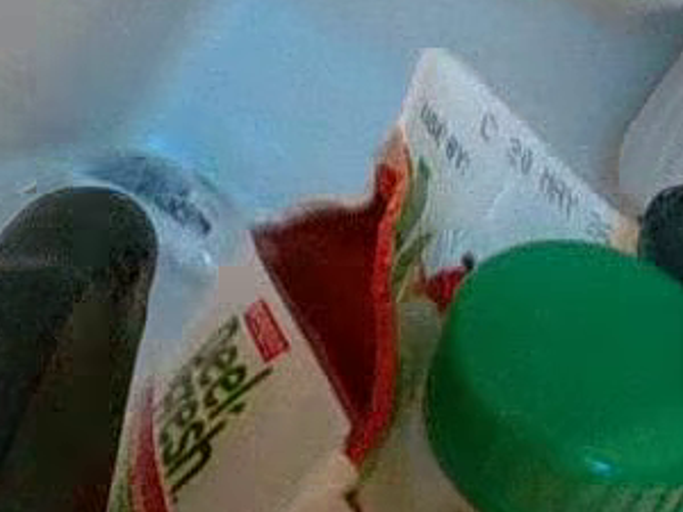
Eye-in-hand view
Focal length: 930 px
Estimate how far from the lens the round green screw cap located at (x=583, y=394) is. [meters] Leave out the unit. 0.074
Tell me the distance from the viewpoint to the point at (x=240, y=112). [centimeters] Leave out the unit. 30.1
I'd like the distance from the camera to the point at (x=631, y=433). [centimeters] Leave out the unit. 7.2
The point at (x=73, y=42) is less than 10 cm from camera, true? No
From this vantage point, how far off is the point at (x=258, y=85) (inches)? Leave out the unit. 11.8
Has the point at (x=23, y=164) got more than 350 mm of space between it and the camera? No
